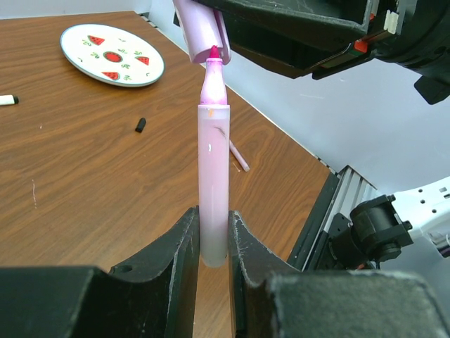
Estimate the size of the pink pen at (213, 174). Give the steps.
Real size ≈ 10.3 cm
Edges: (213, 46), (213, 267)
Size in the image = 267 − 46 = 221 px
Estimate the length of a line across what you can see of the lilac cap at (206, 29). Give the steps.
Real size ≈ 1.9 cm
Edges: (184, 36), (224, 24)
Size in the image = √((224 − 184)² + (36 − 24)²) = 42 px
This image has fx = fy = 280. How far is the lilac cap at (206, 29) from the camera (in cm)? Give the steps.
Depth = focal length × real size ÷ size in the image = 280 × 1.9 ÷ 42 = 12.7 cm
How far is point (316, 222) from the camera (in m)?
0.557
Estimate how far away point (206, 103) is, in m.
0.119
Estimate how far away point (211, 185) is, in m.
0.126
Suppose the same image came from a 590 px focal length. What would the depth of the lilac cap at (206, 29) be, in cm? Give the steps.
Depth = focal length × real size ÷ size in the image = 590 × 1.9 ÷ 42 = 26.7 cm
